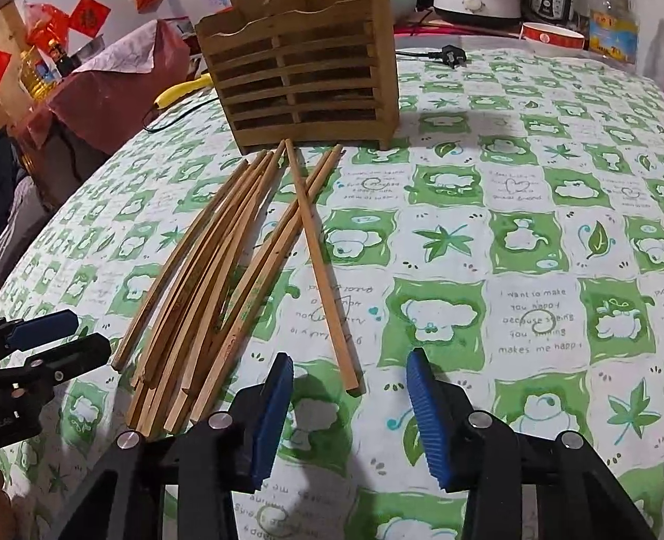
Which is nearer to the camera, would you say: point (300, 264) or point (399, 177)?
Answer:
point (300, 264)
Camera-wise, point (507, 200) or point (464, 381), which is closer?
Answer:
point (464, 381)
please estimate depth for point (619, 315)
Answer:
10.2 cm
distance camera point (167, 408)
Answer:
12.9 cm
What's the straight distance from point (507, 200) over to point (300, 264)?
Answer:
12.5 cm
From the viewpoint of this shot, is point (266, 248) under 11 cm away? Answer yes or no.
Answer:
no
